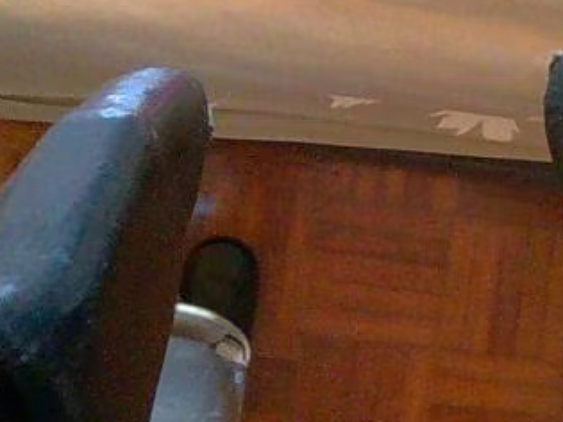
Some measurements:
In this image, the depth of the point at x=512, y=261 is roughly 74 centimetres.
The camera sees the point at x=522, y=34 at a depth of 26 centimetres.
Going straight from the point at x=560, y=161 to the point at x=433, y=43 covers 19 centimetres.
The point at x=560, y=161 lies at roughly 9 centimetres from the camera.
